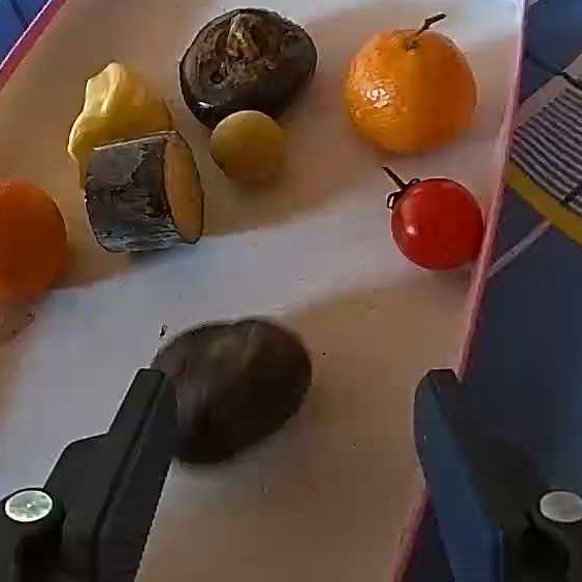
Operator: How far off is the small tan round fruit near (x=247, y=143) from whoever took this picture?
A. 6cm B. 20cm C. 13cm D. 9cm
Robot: B
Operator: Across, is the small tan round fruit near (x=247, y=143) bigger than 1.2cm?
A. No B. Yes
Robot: B
